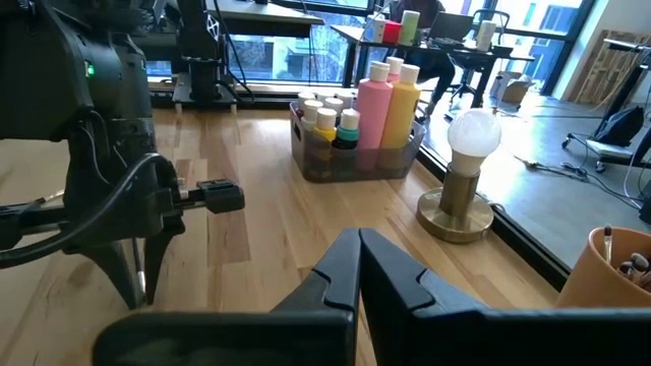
At its longest, the pink bottle located at 373,90 measures roughly 124 millimetres.
From the image, the width of the yellow bottle located at 405,96 is estimated at 40 millimetres.
The breadth of the pink bottle located at 373,90 is about 45 millimetres.
